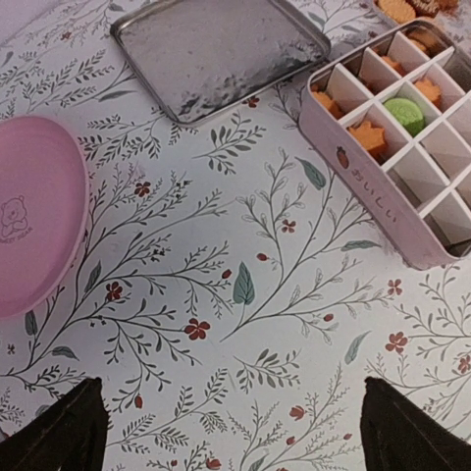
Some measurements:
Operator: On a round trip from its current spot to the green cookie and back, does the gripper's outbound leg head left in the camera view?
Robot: no
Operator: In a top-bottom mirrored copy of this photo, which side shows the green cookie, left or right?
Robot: right
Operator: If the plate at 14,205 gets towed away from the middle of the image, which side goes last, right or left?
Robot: right
